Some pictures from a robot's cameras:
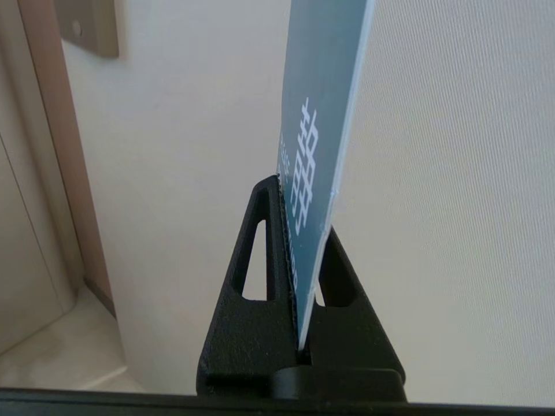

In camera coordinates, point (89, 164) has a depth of 532 mm.
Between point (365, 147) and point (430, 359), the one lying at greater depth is point (430, 359).
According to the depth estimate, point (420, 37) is 212 mm from the camera.
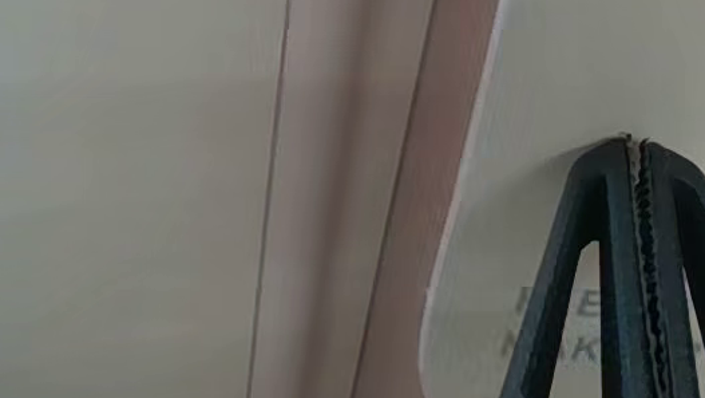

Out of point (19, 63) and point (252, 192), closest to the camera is point (19, 63).
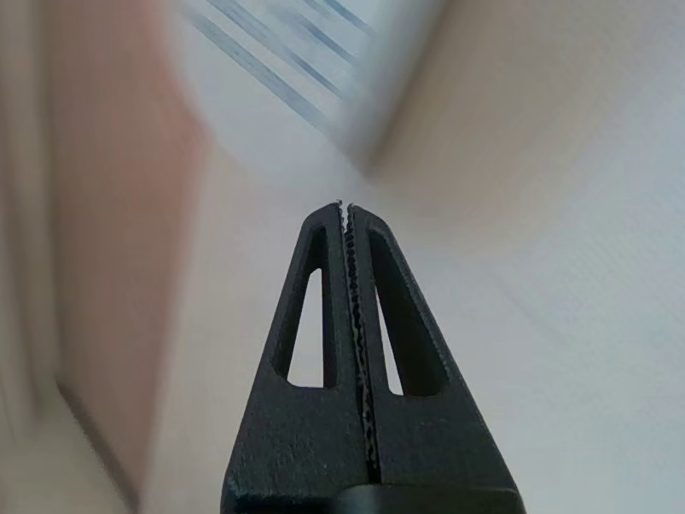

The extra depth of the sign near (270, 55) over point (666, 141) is 47 mm.
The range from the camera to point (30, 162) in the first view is 757 mm.
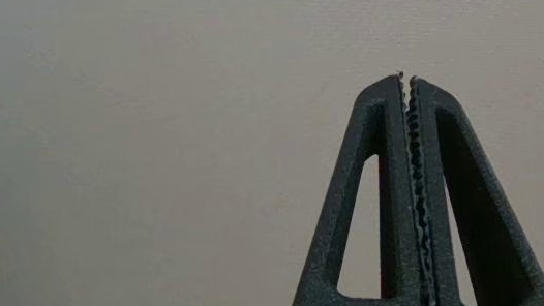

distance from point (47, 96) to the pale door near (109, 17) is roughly 103 mm
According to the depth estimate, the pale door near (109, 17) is 529 mm from the camera.
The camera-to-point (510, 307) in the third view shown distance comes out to 181 mm.
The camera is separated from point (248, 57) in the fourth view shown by 533 mm.
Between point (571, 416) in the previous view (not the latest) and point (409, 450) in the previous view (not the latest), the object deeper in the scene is point (571, 416) in the previous view (not the latest).
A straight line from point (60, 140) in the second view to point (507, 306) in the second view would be 440 mm long.
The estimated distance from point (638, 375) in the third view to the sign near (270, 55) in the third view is 149 mm.
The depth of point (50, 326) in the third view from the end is 605 mm.
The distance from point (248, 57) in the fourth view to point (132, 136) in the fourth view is 138 mm.
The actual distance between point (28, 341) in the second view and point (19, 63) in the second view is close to 196 mm.
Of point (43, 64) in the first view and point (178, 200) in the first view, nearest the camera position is point (178, 200) in the first view.
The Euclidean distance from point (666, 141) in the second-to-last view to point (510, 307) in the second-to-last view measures 67 mm.
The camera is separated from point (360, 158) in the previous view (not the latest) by 192 mm.
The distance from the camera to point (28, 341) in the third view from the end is 607 mm.
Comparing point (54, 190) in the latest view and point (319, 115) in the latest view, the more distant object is point (54, 190) in the latest view.
